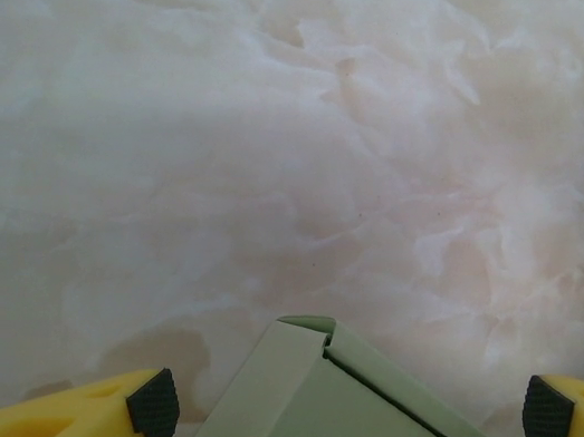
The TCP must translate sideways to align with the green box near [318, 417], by 0.7cm left.
